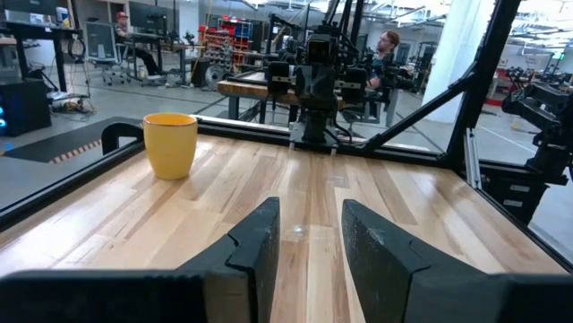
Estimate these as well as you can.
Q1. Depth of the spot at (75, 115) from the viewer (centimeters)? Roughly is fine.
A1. About 364 cm

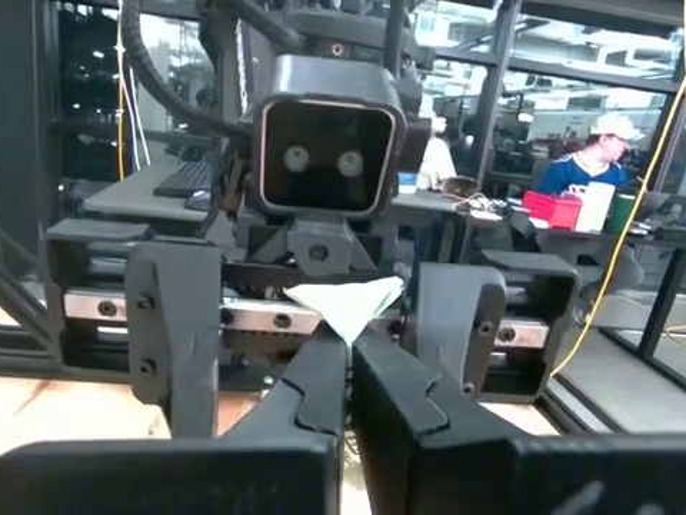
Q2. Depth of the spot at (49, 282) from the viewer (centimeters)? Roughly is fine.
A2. About 15 cm

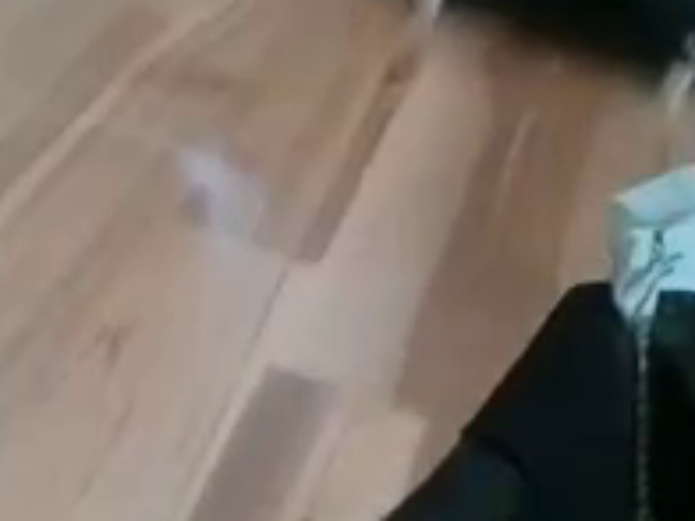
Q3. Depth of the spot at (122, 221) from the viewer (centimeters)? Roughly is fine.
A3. About 34 cm

